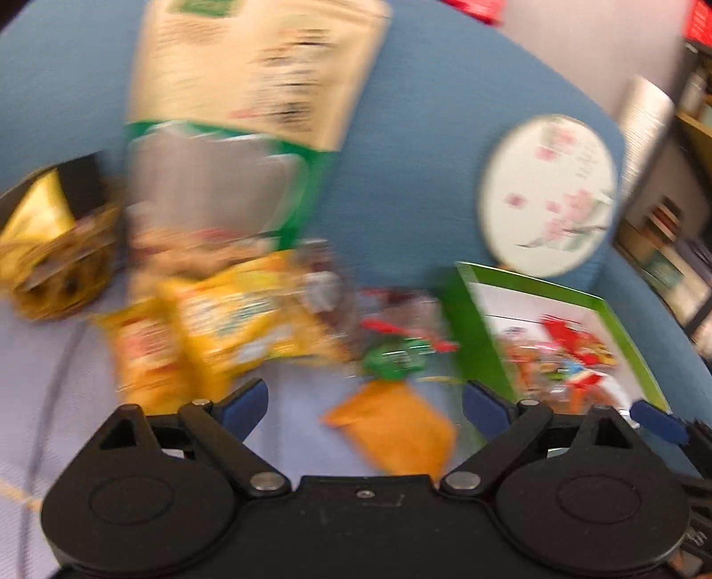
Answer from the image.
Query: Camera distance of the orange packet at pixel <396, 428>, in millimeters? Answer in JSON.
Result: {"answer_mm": 220}
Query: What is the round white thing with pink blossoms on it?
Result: It looks like a flat, round disc or lid decorated with pink flowers on a branch.
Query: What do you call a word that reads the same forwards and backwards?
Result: It's called a palindrome.
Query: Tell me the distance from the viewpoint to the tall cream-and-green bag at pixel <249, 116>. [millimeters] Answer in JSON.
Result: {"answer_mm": 197}
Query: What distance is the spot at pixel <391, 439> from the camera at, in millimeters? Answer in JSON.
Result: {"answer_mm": 214}
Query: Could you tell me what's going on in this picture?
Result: A black gripper with two jaws is in front of a blurry assortment of snack packets, a tall standing bag, a small basket and an open box, all set against a blue padded surface.
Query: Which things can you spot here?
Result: I can see a tall bag, several colourful packets, a small woven basket, an open box of wrapped items, a round floral disc and a black gripper.
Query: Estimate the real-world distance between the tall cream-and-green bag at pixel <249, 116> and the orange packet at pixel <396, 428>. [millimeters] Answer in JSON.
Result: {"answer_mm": 243}
